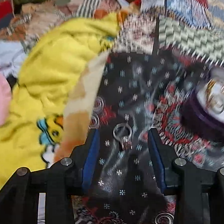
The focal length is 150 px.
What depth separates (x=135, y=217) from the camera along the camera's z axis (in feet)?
0.407

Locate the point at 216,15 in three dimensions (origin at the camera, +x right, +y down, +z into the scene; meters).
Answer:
(0.466, -0.421, 0.461)

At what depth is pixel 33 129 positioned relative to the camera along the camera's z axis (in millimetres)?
221

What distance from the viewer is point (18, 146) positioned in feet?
0.681

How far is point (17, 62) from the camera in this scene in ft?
1.273

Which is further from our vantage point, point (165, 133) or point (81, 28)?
point (81, 28)

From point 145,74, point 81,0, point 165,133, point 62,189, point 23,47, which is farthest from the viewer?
point 81,0

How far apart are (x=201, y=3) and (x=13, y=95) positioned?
2.554 feet

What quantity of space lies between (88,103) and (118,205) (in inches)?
5.03

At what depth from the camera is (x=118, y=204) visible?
0.134 m

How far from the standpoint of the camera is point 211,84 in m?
0.152

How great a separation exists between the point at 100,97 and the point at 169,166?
0.135m

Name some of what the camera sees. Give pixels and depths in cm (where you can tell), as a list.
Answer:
- silver ring (123,136)
- yellow blanket (54,73): 24.9 cm

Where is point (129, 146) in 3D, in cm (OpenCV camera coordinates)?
(1.8, 3.7, 16.3)

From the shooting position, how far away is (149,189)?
0.137 metres

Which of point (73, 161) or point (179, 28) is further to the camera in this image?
point (179, 28)

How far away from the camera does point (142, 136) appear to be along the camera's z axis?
16.7 centimetres

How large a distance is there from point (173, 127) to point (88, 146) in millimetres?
108
